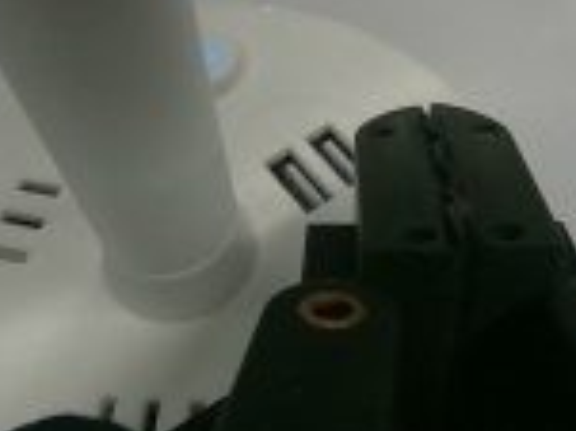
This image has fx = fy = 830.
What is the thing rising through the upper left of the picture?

It is a smooth white post.

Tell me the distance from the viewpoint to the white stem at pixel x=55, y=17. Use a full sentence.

The distance from the camera to the white stem at pixel x=55, y=17 is 7.7 cm.

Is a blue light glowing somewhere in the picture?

Yes, near the top.

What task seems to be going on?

Possibly working at the slots on a white device, but it's unclear.

